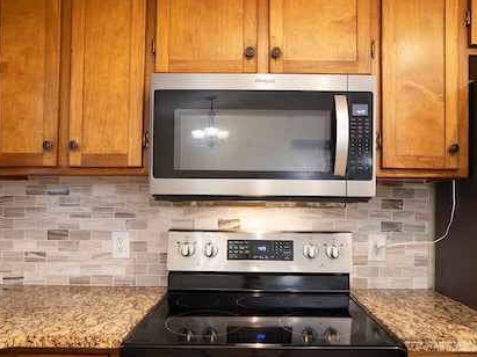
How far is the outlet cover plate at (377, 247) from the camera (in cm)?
174.5
